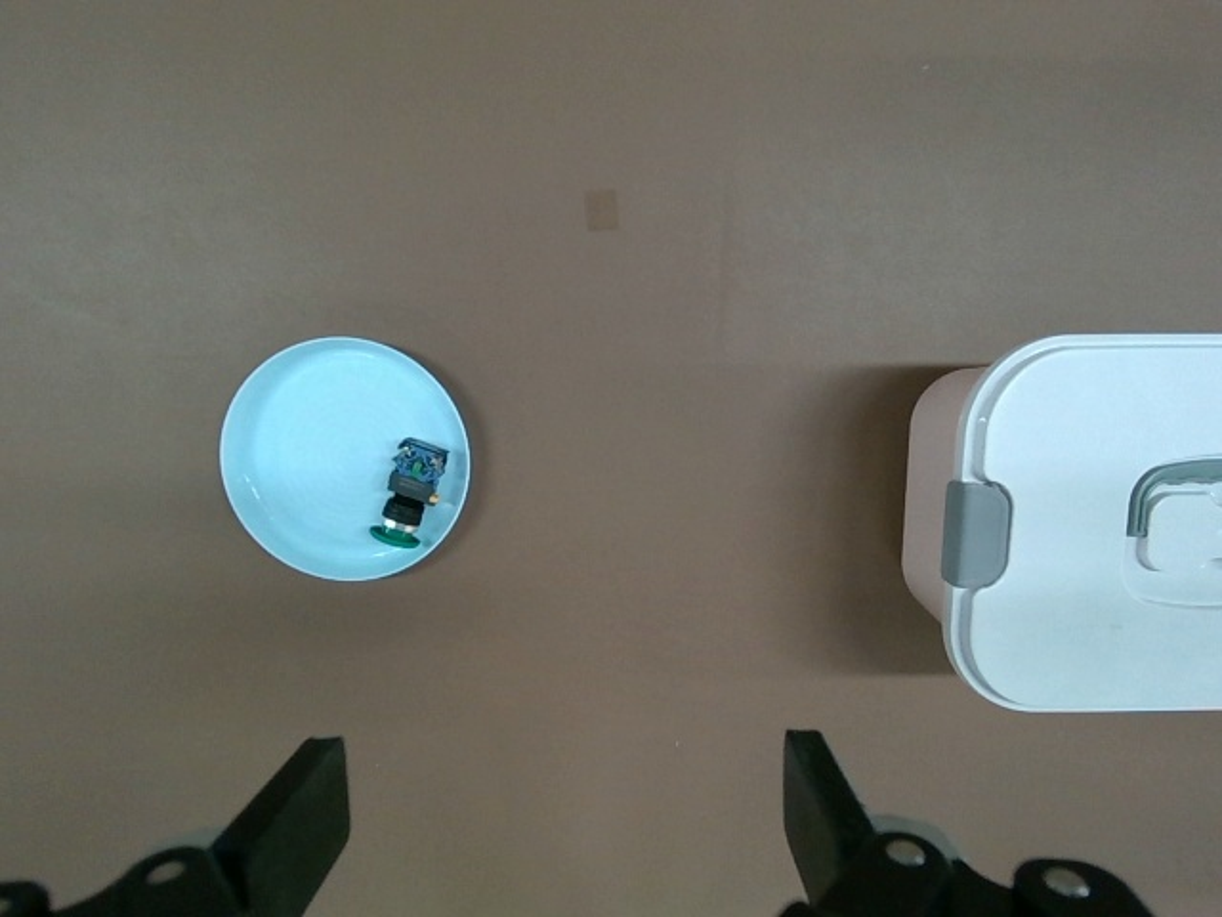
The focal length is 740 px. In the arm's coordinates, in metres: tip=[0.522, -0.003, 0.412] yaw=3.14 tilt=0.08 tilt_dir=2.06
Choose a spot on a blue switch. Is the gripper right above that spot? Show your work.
Blue switch: at (411, 493)
Where the gripper would land: (582, 460)
Gap right in the image ≈ -0.126 m
Gap up in the image ≈ -0.016 m
Image right, in the arm's axes = (cos(yaw), sin(yaw)) = (cos(3.14), sin(3.14)) = (-1.000, 0.002)
Image up, in the arm's axes = (-sin(yaw), cos(yaw)) = (-0.002, -1.000)
Move = gap right · image right + gap up · image up = -0.126 · (-1.000, 0.002) + (-0.016) · (-0.002, -1.000) = (0.126, 0.016) m
New position = tip + move = (0.522, -0.003) + (0.126, 0.016) = (0.648, 0.013) m
Distance to move = √(0.126² + 0.016²) = 0.127 m
Lined up (within 0.02 m)? 0.127 ≥ 0.02, so no
